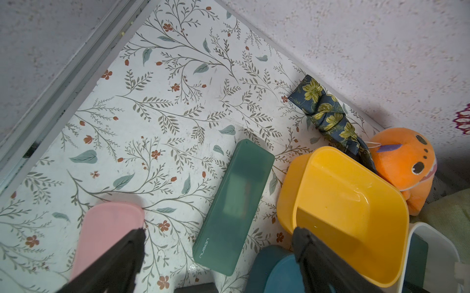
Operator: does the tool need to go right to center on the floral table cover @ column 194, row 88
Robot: Nope
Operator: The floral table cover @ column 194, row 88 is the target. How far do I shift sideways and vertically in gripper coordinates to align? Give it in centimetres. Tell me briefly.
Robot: Move 5.2 centimetres left and 4.1 centimetres up.
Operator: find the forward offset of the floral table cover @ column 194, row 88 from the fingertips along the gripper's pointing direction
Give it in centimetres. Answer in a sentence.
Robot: Ignoring sideways offset, the floral table cover @ column 194, row 88 is ahead of the fingertips along the approach axis by 24.4 centimetres.
